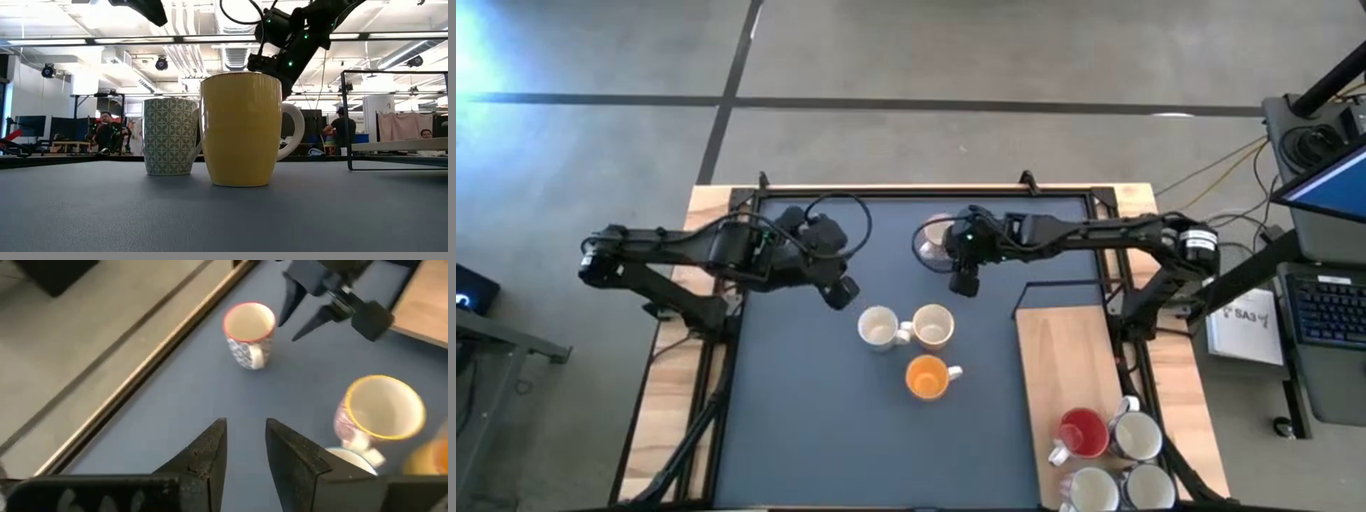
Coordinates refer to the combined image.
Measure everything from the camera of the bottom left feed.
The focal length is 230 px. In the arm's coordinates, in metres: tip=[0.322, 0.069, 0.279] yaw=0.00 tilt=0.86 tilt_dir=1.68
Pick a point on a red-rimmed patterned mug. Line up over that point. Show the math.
Red-rimmed patterned mug: at (249, 330)
Spot straight below the gripper: (256, 486)
Gap right in the picture ≈ 0.005 m, ignoring height (the point only appears left of the landing spot because of the viewpoint)
Gap up in the picture ≈ 0.232 m
Picture right, in the arm's axes = (cos(yaw), sin(yaw)) = (cos(0.00), sin(0.00)) = (1.000, 0.000)
Picture up, in the arm's axes = (-sin(yaw), cos(yaw)) = (0.000, 1.000)
Move = gap right · picture right + gap up · picture up = 0.005 · (1.000, 0.000) + 0.232 · (0.000, 1.000) = (0.005, 0.232) m
Target = tip + move = (0.322, 0.069) + (0.005, 0.232) = (0.327, 0.301) m
Distance to move = √(0.005² + 0.232²) = 0.232 m
Lined up before moving (within 0.02 m)? 0.232 ≥ 0.02, so no
